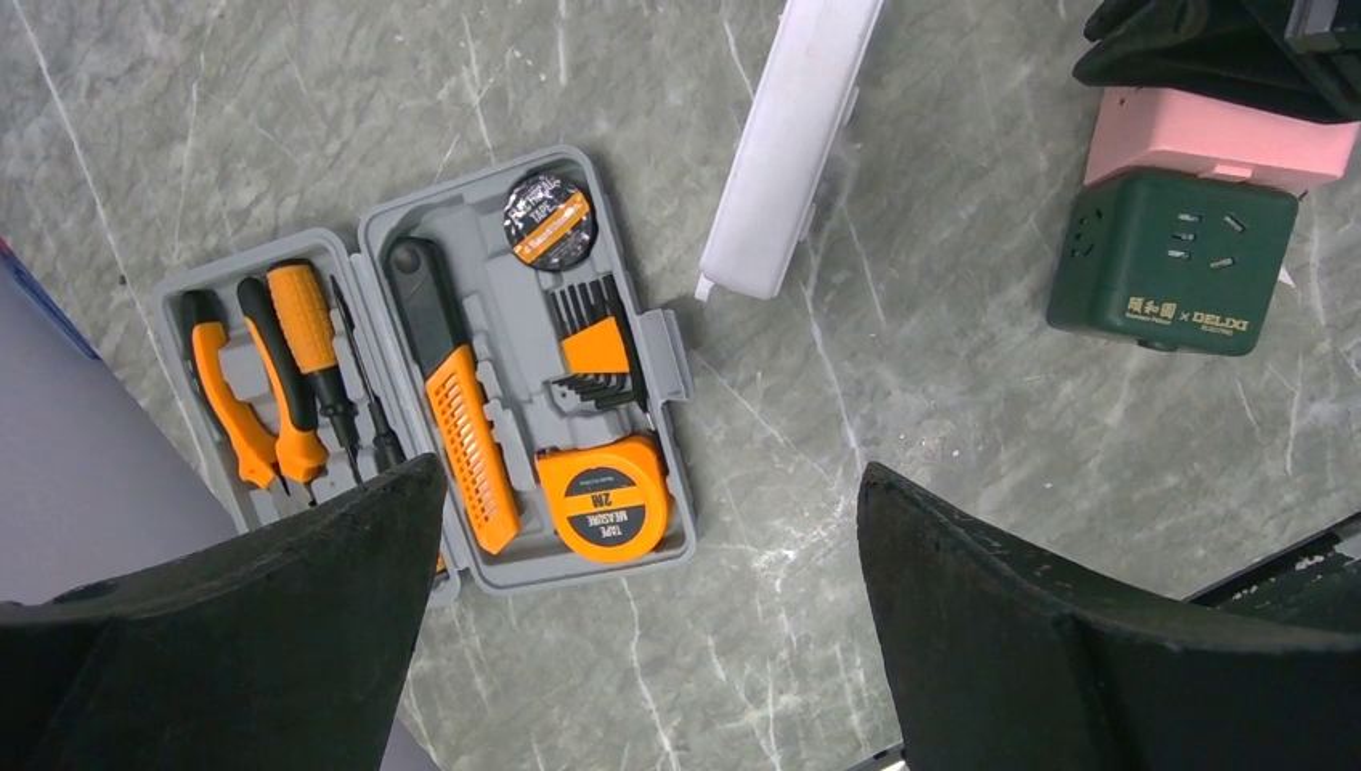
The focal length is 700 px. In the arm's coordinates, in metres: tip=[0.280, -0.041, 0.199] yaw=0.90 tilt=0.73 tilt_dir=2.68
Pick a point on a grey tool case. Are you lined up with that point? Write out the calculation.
Grey tool case: pixel (541, 418)
Spot straight below the gripper: (738, 359)
Gap right in the picture ≈ -0.094 m
Gap up in the picture ≈ -0.031 m
Picture right, in the arm's axes = (cos(yaw), sin(yaw)) = (cos(0.90), sin(0.90)) = (0.622, 0.783)
Picture up, in the arm's axes = (-sin(yaw), cos(yaw)) = (-0.783, 0.622)
Move = gap right * picture right + gap up * picture up = -0.094 * (0.622, 0.783) + (-0.031) * (-0.783, 0.622) = (-0.034, -0.093) m
Target = tip + move = (0.280, -0.041) + (-0.034, -0.093) = (0.246, -0.134) m
Length of the move = sqrt((-0.034)^2 + (-0.093)^2) = 0.099 m
Lined up (within 0.02 m)? 0.099 >= 0.02, so no
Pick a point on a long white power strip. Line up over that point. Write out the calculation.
Long white power strip: pixel (806, 92)
Spot straight below the gripper: (738, 359)
Gap right in the picture ≈ 0.029 m
Gap up in the picture ≈ 0.101 m
Picture right, in the arm's axes = (cos(yaw), sin(yaw)) = (cos(0.90), sin(0.90)) = (0.622, 0.783)
Picture up, in the arm's axes = (-sin(yaw), cos(yaw)) = (-0.783, 0.622)
Move = gap right * picture right + gap up * picture up = 0.029 * (0.622, 0.783) + 0.101 * (-0.783, 0.622) = (-0.061, 0.086) m
Target = tip + move = (0.280, -0.041) + (-0.061, 0.086) = (0.219, 0.045) m
Length of the move = sqrt((-0.061)^2 + 0.086^2) = 0.105 m
Lined up to begin with (within 0.02 m)? 0.105 >= 0.02, so no
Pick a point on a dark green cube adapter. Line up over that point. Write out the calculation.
Dark green cube adapter: pixel (1174, 241)
Spot straight below the gripper: (738, 359)
Gap right in the picture ≈ 0.156 m
Gap up in the picture ≈ 0.055 m
Picture right, in the arm's axes = (cos(yaw), sin(yaw)) = (cos(0.90), sin(0.90)) = (0.622, 0.783)
Picture up, in the arm's axes = (-sin(yaw), cos(yaw)) = (-0.783, 0.622)
Move = gap right * picture right + gap up * picture up = 0.156 * (0.622, 0.783) + 0.055 * (-0.783, 0.622) = (0.054, 0.156) m
Target = tip + move = (0.280, -0.041) + (0.054, 0.156) = (0.334, 0.115) m
Length of the move = sqrt(0.054^2 + 0.156^2) = 0.165 m
Lined up to begin with (within 0.02 m)? 0.165 >= 0.02, so no
